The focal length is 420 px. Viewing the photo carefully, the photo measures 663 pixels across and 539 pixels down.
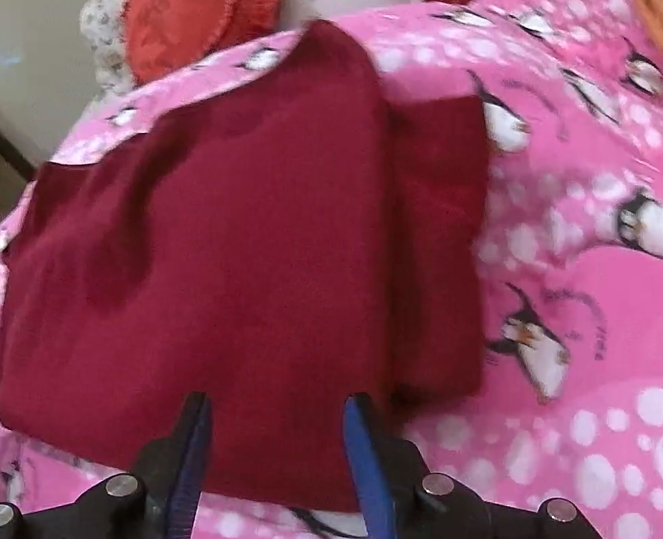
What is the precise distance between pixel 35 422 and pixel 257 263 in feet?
0.721

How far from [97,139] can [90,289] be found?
23.6 cm

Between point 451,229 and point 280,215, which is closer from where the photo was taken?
point 451,229

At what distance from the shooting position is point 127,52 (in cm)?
73.6

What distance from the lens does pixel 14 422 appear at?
25.3 cm

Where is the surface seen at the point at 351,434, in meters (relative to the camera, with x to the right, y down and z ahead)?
(0.006, 0.043, 0.105)

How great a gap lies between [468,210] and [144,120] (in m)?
0.368

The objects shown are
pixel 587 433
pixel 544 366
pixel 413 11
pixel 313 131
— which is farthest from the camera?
pixel 413 11

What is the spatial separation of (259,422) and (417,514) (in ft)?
0.376

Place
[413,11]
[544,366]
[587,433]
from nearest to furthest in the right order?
[587,433] < [544,366] < [413,11]

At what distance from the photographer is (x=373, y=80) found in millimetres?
206

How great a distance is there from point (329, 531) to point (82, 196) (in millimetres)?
327

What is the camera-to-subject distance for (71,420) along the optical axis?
0.229 meters

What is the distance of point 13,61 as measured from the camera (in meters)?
1.122

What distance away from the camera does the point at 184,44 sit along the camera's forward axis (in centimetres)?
62.1

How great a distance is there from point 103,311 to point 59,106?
1.549m

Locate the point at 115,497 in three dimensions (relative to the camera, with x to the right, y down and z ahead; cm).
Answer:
(-4.0, 4.3, 6.3)

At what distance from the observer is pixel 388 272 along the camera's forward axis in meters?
0.175

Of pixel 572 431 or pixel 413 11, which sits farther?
pixel 413 11

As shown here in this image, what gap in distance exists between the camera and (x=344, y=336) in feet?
0.561

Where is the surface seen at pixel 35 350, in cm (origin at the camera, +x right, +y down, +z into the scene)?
(-23.2, 6.2, 27.0)

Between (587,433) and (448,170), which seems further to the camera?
(448,170)

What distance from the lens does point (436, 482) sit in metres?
0.075
